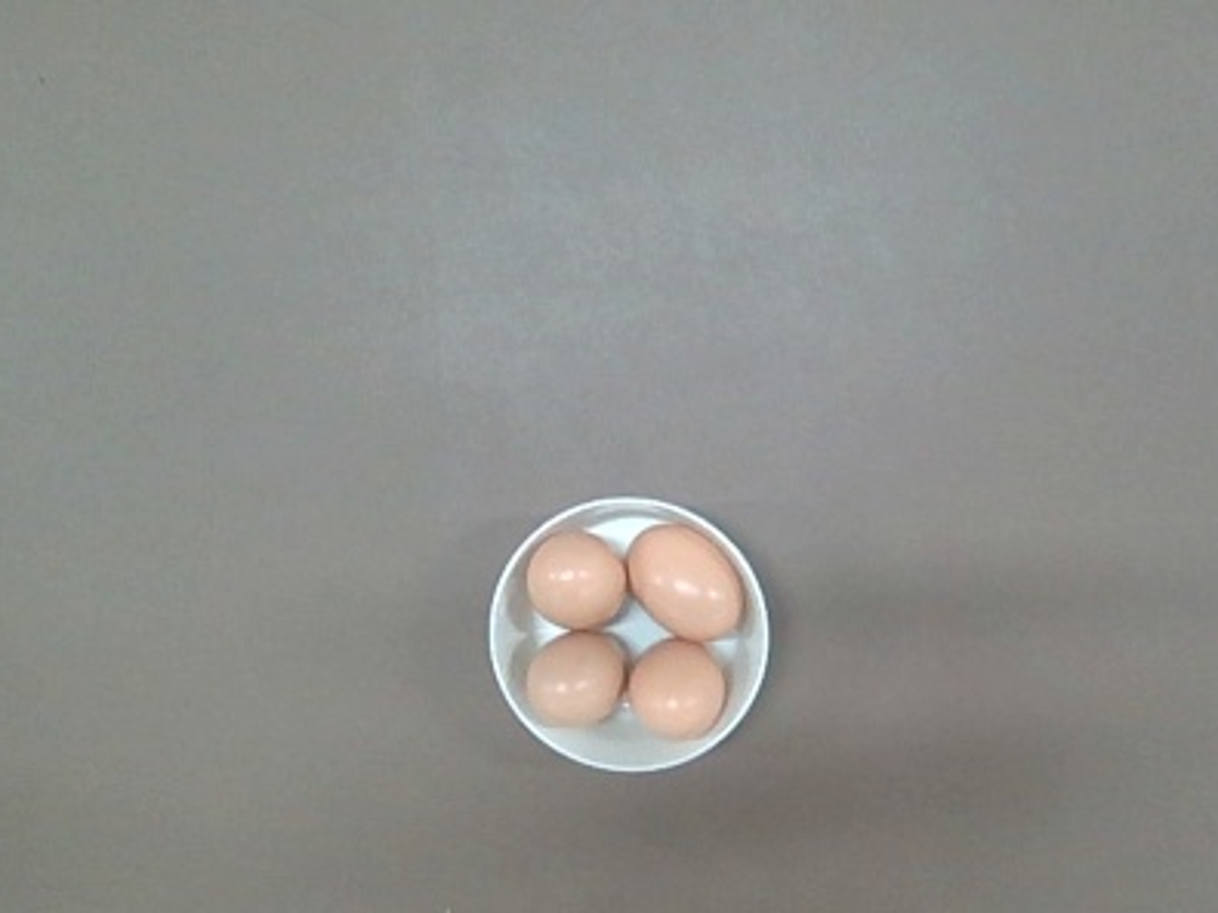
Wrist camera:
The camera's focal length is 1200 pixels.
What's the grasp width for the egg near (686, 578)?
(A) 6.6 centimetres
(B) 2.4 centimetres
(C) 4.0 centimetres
C
